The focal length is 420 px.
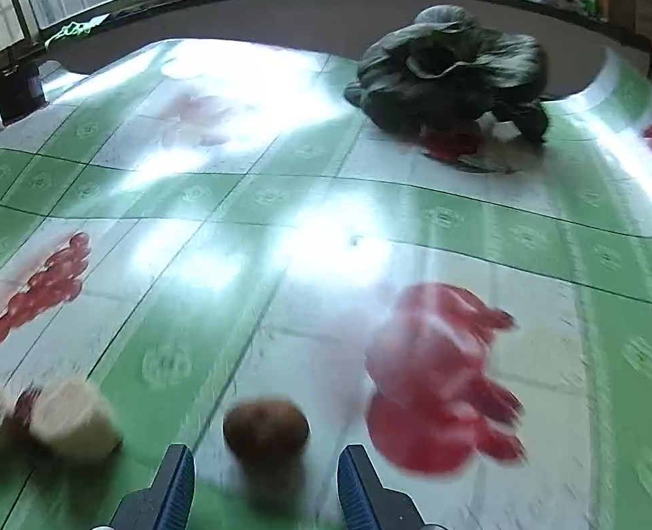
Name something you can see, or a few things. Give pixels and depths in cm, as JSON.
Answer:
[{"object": "brown round fruit", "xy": [266, 427], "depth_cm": 11.2}]

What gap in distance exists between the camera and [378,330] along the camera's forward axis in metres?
0.166

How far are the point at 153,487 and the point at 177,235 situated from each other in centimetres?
16.3

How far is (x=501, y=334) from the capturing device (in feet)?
0.535

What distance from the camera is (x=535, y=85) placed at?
0.279m

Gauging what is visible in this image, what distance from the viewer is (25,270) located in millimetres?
217

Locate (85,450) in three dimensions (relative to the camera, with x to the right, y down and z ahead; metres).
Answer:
(-0.080, 0.060, 0.112)

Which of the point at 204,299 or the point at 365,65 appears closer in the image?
the point at 204,299

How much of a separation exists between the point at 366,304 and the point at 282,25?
1.094 m

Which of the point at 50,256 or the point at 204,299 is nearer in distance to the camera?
the point at 204,299

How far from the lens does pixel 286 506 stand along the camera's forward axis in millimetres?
112

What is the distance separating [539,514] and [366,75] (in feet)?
1.047

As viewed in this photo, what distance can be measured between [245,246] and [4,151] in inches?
11.27

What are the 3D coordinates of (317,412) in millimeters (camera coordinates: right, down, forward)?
(-2, 51, 138)

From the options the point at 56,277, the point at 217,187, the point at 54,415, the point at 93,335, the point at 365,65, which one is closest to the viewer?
the point at 54,415

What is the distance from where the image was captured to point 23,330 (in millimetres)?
175

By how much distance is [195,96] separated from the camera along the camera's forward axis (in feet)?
1.174

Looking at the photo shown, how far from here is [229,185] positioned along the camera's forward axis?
26.3 centimetres
